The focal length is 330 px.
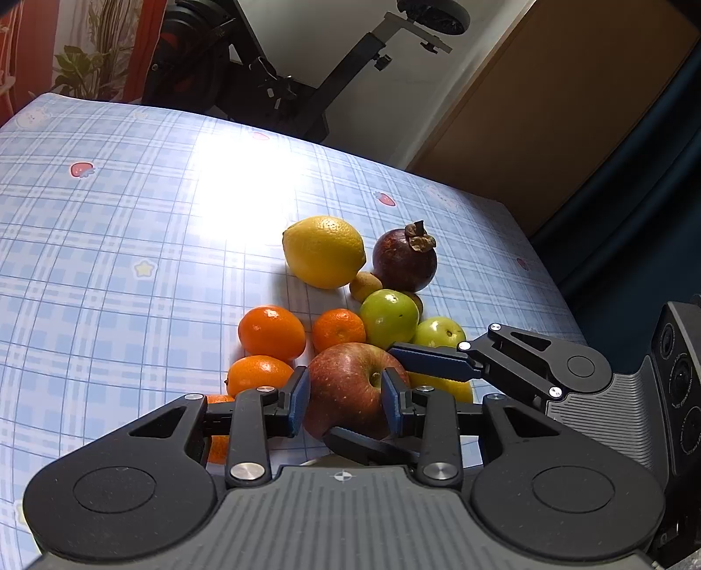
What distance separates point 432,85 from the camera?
0.987 meters

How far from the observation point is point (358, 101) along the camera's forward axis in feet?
3.584

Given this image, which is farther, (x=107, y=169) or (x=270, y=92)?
(x=270, y=92)

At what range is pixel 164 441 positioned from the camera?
0.065 meters

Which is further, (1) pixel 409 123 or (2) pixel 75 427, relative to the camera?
(1) pixel 409 123

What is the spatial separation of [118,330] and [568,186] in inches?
30.09

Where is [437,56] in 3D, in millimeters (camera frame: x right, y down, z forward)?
(329, -850, 891)

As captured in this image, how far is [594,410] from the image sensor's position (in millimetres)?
120

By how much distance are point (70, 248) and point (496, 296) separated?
44.7 cm

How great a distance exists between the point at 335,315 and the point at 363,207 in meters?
0.185

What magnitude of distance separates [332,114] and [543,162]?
880mm

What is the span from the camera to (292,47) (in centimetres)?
93.7

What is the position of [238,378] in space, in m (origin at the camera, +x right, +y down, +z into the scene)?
(-0.058, 0.043, 0.169)

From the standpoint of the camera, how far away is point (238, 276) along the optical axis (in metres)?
0.237

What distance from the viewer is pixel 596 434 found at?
0.109 m

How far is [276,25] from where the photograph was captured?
2.860ft

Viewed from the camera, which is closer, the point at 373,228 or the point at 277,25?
the point at 373,228
